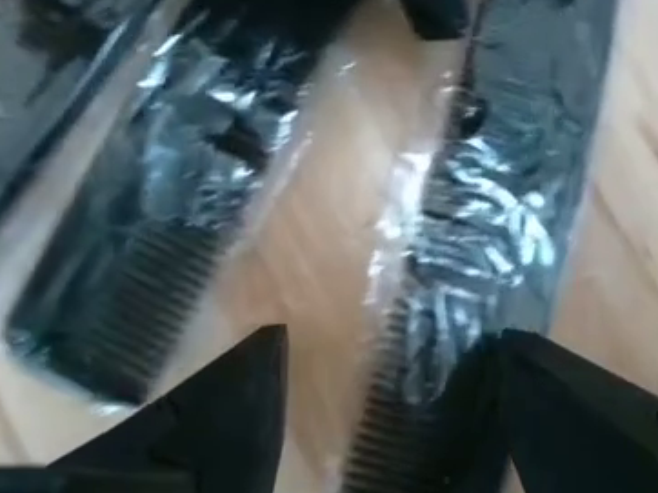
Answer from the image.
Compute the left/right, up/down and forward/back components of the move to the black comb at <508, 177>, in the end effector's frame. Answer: 2.3 centimeters right, 2.7 centimeters up and 1.8 centimeters forward
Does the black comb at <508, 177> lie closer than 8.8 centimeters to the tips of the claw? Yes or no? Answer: yes
